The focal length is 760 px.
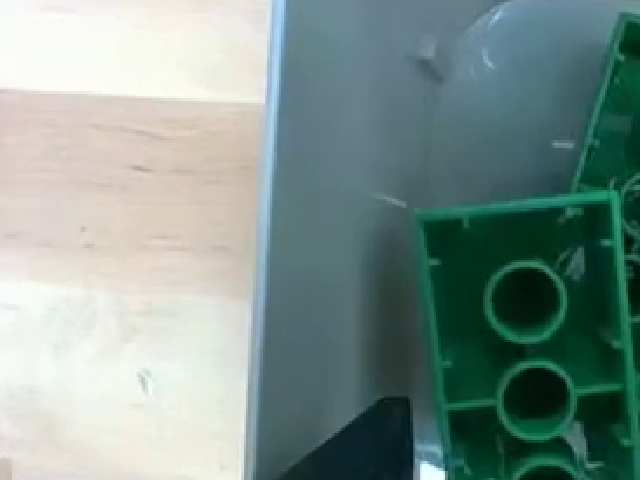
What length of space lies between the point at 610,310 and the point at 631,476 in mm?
22

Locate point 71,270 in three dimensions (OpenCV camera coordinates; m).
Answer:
(-0.057, 0.008, 0.196)

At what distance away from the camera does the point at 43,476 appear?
19.7cm

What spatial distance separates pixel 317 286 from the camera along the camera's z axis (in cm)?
10.9

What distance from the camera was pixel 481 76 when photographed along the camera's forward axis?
0.16m

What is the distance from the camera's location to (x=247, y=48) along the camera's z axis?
0.18 metres

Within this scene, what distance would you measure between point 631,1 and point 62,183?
135mm

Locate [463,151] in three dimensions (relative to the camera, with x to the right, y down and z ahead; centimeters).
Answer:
(3.1, -1.9, 16.5)

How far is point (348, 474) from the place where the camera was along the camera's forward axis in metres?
0.08

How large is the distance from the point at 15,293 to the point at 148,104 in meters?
0.06

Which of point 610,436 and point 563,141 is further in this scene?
point 563,141

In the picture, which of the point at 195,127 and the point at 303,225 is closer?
the point at 303,225

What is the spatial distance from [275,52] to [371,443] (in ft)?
0.15

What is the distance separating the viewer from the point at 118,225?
0.19 metres

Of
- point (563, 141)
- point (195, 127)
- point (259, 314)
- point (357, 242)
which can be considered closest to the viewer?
point (259, 314)

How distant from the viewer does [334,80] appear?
10.9cm

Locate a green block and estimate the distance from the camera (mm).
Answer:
(533, 396), 98 mm

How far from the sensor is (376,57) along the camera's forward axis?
0.413ft
